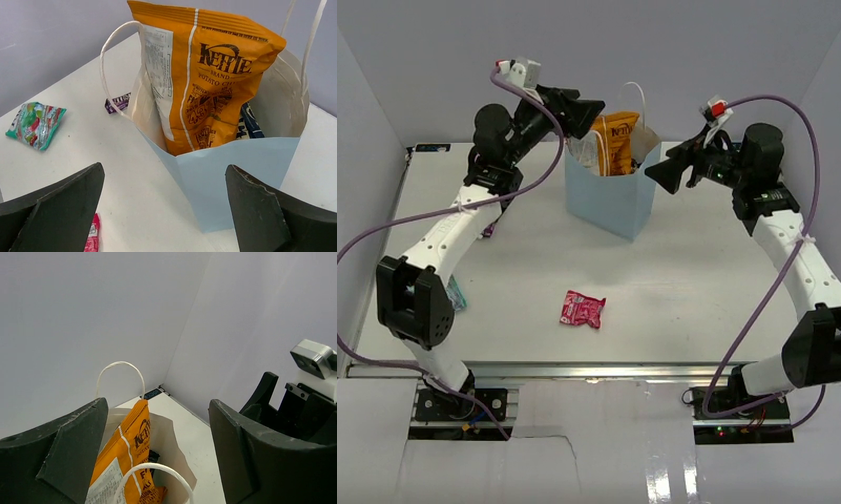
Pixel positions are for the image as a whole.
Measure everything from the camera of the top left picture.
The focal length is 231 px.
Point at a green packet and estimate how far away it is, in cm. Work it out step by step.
Location: (36, 122)
Opposite edges: (25, 144), (44, 105)
Size in the image = √((44 - 25)² + (144 - 105)²) = 43 px
True size ≈ 11.7 cm
Distance = focal length · true size / size in the image = 231 · 11.7 / 43 = 62.9 cm
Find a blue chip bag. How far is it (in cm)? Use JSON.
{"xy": [249, 122], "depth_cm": 31.3}
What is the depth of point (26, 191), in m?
0.55
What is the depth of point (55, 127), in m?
0.62
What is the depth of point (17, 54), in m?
0.69
